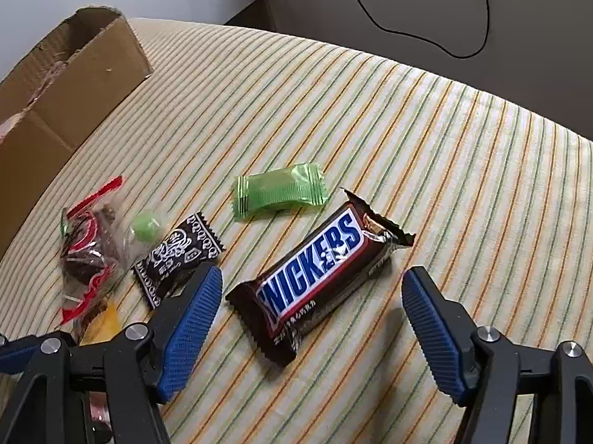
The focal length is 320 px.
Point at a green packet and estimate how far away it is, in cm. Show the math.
Location: (299, 185)
Edges: (232, 197), (324, 182)
Size in the image = √((324 - 232)² + (197 - 182)²) = 93 px
True size ≈ 4.7 cm
Depth = focal length × true size / size in the image = 320 × 4.7 / 93 = 16.2 cm
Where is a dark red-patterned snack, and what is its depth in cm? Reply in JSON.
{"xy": [291, 295], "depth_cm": 11.4}
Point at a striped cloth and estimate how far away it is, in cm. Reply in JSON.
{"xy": [544, 233], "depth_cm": 12.3}
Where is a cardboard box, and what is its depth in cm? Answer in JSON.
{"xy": [105, 64], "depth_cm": 19.2}
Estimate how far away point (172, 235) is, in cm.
14.7
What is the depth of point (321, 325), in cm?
12.3
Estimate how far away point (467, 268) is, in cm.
12.4
